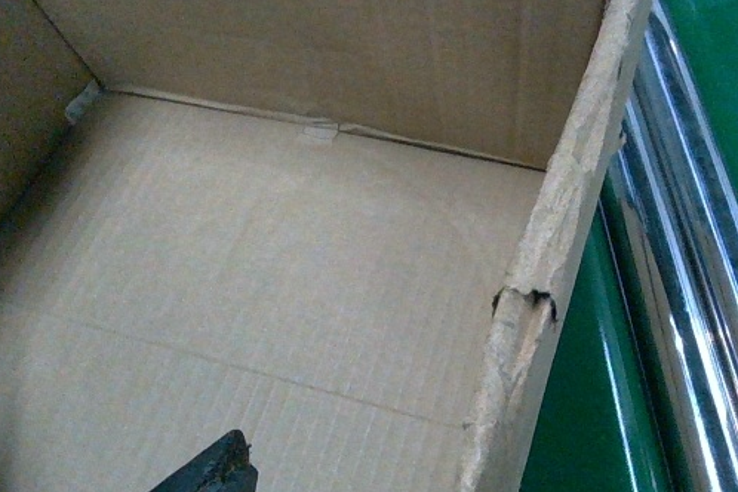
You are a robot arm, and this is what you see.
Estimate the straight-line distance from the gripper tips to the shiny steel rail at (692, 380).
225mm
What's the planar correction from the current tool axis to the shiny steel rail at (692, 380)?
right by 113mm, down by 105mm
